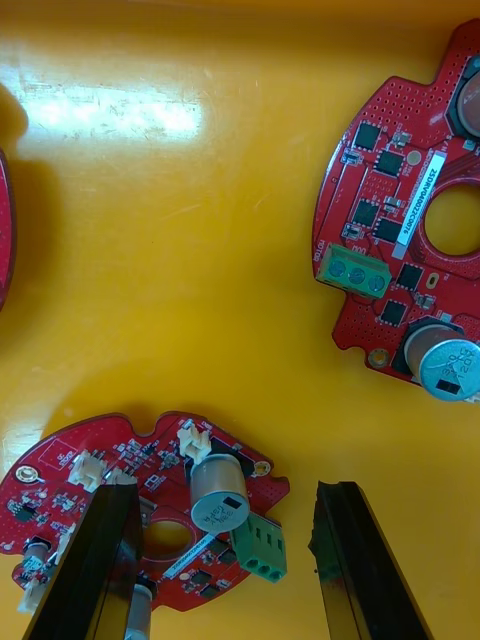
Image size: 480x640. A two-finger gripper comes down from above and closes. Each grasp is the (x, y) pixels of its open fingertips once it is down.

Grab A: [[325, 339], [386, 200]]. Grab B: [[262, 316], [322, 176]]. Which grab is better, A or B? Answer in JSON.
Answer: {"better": "A", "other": "slips"}

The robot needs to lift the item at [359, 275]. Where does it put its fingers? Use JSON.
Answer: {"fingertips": [[332, 326], [368, 207]]}

